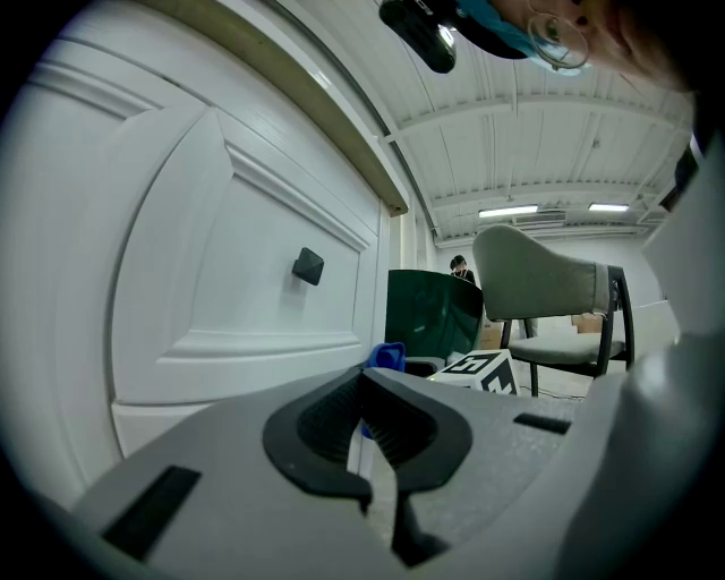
(1) Looking at this photo, what's the depth of the surface at (438, 180), in inches?
Solution: roughly 105.5 inches
(2) From the camera's point of view, is the surface at (247, 185) more than 8 inches away? Answer yes or no.
Solution: no
(3) How far away from the viewer does the surface at (325, 185) sit, in inches?
Solution: roughly 7.8 inches
(4) What's the distance from my viewpoint to the surface at (232, 225), in inches?
Solution: roughly 4.4 inches
